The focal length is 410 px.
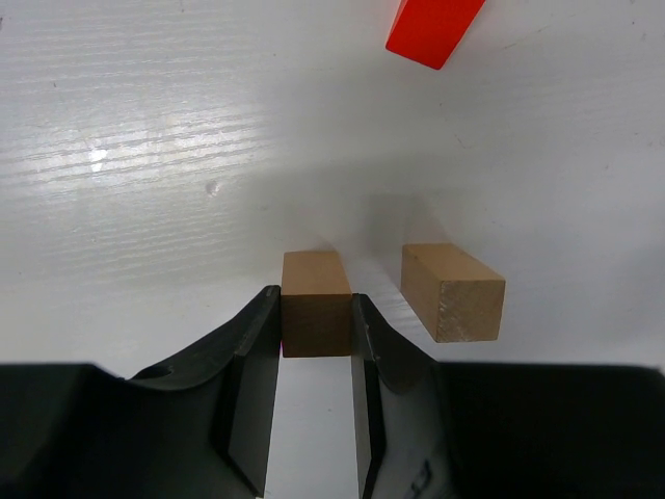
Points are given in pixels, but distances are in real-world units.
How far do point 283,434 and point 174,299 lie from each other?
0.090 metres

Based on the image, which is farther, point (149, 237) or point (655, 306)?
point (655, 306)

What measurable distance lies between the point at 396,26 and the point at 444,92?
0.033 metres

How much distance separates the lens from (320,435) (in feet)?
0.699

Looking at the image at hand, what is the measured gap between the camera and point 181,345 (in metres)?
0.191

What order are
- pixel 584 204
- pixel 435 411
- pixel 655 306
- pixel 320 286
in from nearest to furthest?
pixel 435 411, pixel 320 286, pixel 584 204, pixel 655 306

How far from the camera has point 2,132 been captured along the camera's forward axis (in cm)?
15.8

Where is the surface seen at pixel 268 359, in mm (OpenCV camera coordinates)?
(-18, 29, 112)

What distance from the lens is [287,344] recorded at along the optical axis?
14.1 cm

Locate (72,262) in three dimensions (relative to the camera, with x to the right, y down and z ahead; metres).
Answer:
(-0.113, 0.004, 0.175)

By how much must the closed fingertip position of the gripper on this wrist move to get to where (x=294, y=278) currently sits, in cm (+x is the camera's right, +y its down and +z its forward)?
(-0.8, -0.7, 0.3)

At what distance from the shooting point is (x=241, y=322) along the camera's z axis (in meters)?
0.109

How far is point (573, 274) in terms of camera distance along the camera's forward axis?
0.663ft

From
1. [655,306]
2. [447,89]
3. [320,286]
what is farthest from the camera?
[655,306]

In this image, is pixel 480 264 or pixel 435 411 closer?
pixel 435 411

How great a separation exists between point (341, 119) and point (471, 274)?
0.270 ft

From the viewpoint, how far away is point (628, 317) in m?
0.212

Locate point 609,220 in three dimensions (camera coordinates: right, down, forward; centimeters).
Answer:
(13.4, -1.6, 19.6)

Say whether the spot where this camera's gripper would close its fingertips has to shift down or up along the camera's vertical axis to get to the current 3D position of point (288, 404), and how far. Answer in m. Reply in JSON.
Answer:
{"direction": "down", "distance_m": 0.060}

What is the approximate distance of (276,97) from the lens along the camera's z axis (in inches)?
6.51

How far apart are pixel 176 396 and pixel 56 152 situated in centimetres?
15.7

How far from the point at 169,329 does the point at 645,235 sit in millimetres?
235

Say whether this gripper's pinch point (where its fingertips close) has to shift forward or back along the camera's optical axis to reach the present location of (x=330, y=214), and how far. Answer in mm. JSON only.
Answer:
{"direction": "forward", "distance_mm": 32}

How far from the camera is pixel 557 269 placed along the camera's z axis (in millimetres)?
200

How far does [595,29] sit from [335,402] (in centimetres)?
20.7

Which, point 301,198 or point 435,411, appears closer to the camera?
point 435,411

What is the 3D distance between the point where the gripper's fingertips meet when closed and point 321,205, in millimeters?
48
